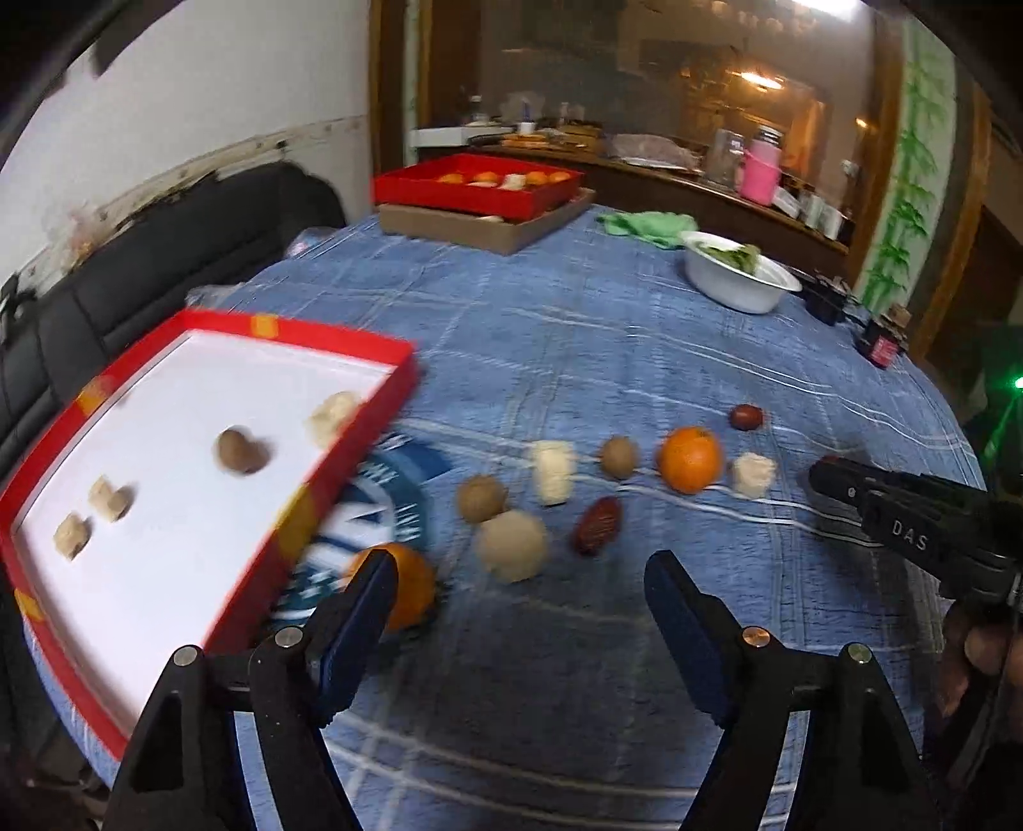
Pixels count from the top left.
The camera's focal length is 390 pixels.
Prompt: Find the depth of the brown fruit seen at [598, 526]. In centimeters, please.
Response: 16 cm.

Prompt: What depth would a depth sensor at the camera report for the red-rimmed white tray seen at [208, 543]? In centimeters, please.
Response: Maybe 14 cm.

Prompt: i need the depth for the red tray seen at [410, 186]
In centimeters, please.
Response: Depth: 41 cm.

